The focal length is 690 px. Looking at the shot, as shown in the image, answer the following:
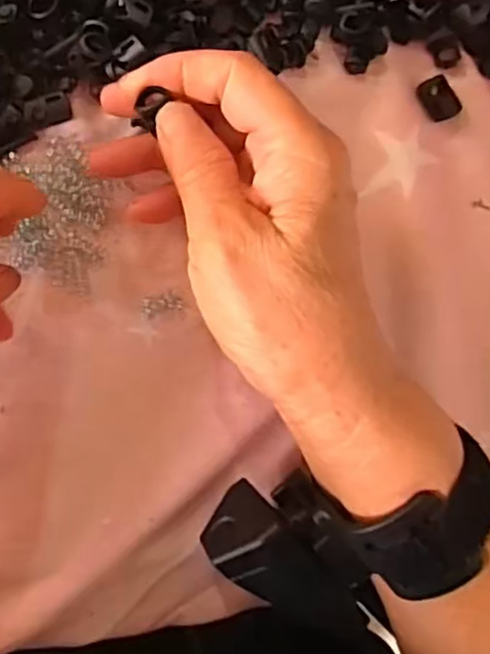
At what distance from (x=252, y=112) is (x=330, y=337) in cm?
7.9

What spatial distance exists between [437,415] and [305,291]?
66 millimetres

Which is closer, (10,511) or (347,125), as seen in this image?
(10,511)

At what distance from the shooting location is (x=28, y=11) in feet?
0.876

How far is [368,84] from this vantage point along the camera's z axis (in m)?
0.315

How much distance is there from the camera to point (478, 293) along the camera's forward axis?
32.2cm

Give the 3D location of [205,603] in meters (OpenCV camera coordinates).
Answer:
(-0.019, 0.119, 0.309)

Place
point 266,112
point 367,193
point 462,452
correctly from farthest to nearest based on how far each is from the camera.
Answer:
point 367,193 → point 462,452 → point 266,112

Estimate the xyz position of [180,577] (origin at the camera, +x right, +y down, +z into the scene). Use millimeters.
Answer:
(-30, 107, 304)

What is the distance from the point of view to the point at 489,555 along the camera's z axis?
0.253 m

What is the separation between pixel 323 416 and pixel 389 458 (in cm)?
2.5

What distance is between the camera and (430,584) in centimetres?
25.1

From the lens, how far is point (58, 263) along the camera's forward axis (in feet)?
0.926

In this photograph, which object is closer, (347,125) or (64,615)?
(64,615)

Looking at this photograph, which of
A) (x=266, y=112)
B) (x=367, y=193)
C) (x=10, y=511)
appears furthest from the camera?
(x=367, y=193)

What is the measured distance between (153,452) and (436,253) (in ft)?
0.492

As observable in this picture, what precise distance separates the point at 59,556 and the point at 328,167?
188mm

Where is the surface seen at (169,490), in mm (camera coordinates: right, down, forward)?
(-32, 66, 283)

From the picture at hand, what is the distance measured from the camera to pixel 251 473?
0.979ft

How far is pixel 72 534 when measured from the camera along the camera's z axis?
284mm

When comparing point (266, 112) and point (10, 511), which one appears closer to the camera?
point (266, 112)

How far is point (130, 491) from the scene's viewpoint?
284 millimetres
